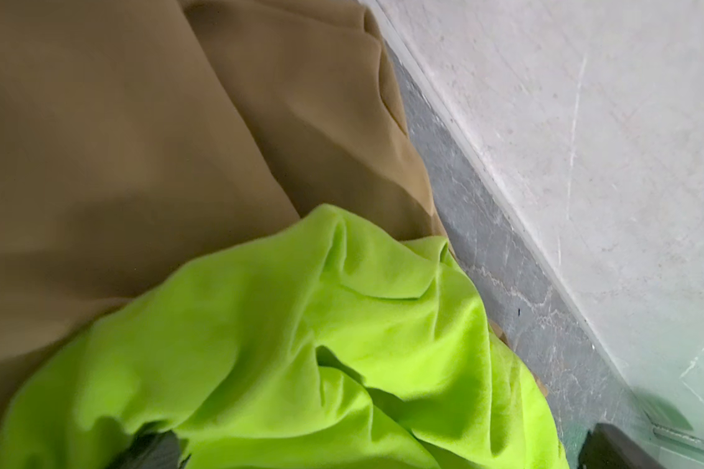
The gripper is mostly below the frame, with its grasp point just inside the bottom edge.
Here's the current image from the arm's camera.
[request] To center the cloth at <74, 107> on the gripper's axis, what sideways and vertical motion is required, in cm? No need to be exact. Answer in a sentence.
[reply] It's 6 centimeters to the left and 7 centimeters up.
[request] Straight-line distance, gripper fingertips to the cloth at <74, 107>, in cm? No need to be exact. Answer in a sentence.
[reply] That's about 10 centimeters.
